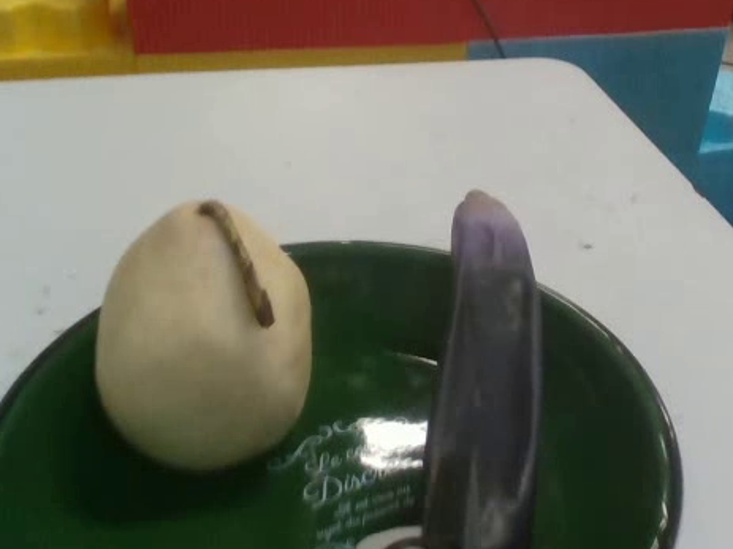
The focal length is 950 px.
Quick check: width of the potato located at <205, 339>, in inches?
~2.6 in

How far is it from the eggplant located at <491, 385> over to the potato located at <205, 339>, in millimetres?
~91 mm

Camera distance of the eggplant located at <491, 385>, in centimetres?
~31.5 cm

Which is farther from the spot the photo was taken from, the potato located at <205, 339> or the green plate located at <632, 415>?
the green plate

